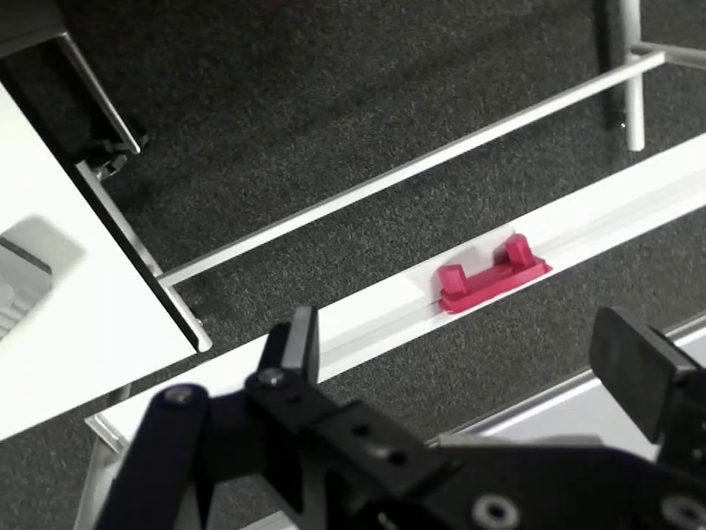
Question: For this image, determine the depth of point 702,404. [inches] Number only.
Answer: 4.1

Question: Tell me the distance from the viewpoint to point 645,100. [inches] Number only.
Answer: 51.7

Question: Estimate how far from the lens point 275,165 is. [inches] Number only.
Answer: 46.6

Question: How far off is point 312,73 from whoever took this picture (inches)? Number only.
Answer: 43.6

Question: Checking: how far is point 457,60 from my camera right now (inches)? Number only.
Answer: 45.6

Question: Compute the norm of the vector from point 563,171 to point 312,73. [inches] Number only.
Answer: 26.8

